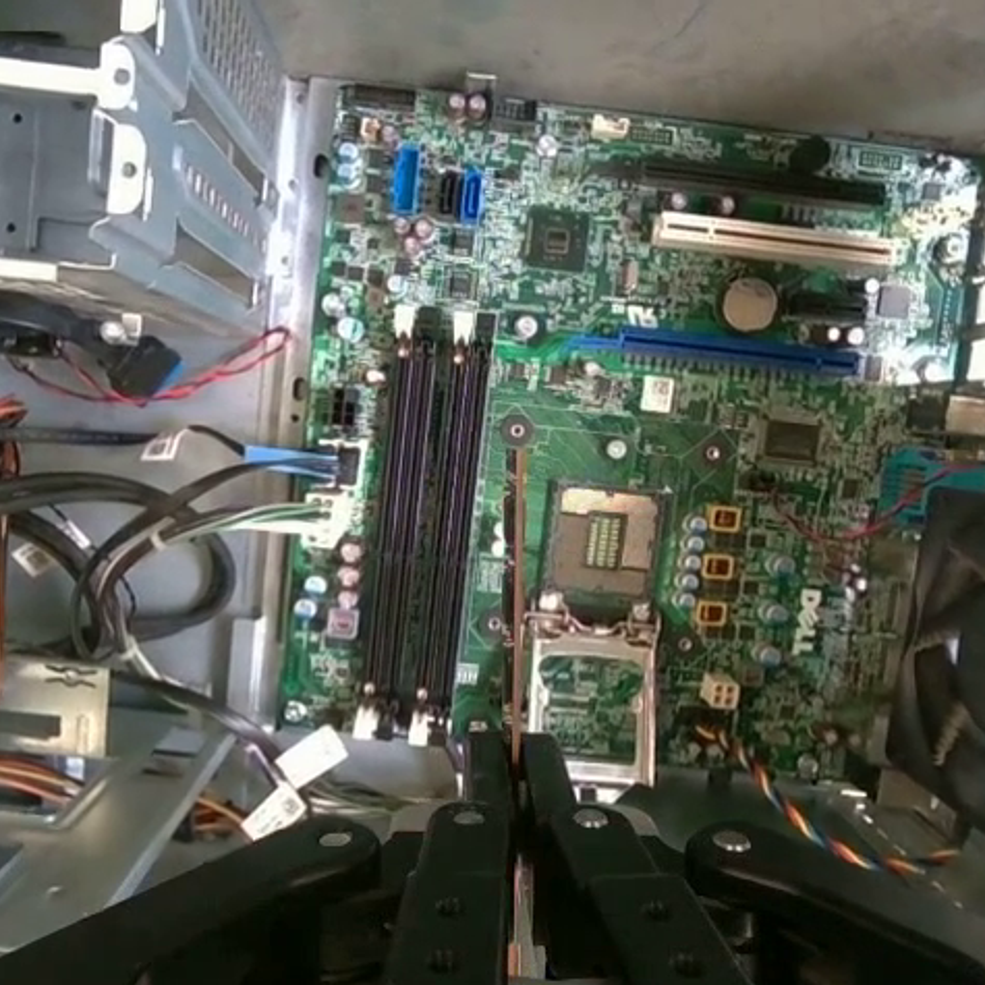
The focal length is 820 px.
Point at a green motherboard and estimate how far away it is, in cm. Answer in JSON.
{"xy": [625, 351], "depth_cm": 30.8}
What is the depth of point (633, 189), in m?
0.302
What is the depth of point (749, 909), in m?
0.101
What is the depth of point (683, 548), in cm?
31.6
